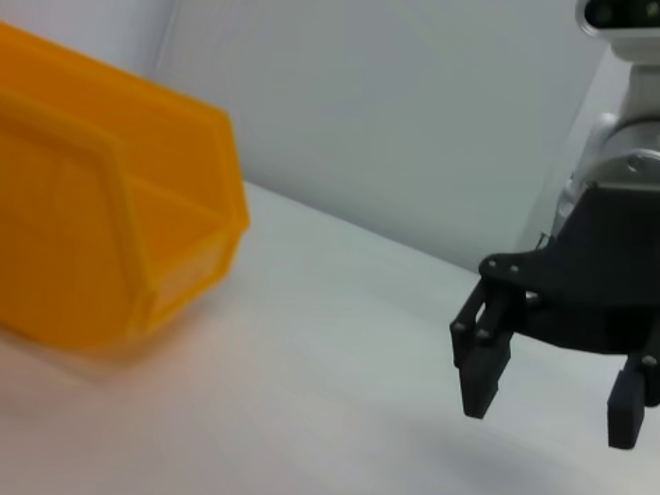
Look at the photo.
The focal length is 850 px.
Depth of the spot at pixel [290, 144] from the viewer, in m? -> about 0.857 meters
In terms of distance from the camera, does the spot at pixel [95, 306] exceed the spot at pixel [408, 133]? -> no
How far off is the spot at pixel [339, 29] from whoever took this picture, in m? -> about 0.821 meters
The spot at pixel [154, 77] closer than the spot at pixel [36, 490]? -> no
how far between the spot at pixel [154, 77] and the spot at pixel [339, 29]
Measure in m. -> about 0.201 meters
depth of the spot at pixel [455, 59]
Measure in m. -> about 0.804 meters
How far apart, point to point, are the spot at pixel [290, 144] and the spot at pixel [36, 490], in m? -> about 0.560 meters
